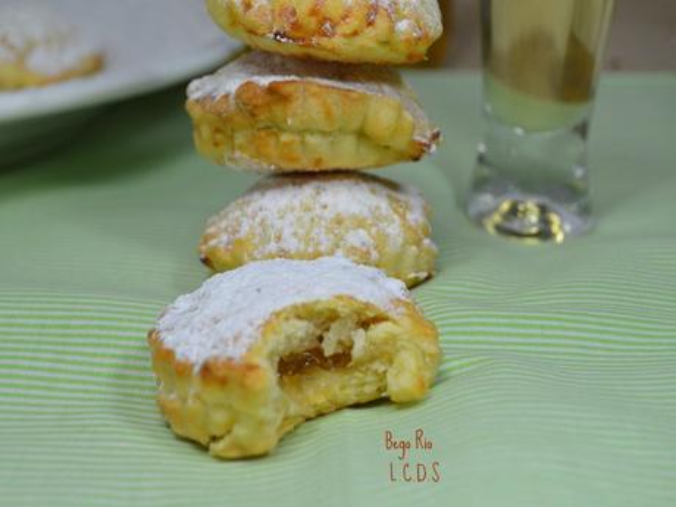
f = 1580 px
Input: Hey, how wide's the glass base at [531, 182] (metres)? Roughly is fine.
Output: about 0.04 m
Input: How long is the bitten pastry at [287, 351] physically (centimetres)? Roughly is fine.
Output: about 6 cm
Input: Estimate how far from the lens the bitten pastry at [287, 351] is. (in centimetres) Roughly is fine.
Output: about 37 cm
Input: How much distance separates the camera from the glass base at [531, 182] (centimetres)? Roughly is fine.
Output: about 50 cm
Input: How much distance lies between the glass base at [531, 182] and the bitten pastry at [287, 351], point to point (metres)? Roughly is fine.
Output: about 0.16 m
